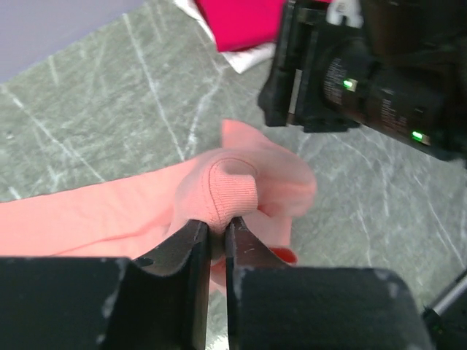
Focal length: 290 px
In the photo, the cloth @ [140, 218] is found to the left of the gripper.
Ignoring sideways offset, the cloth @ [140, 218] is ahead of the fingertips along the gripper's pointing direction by 14.6 cm.
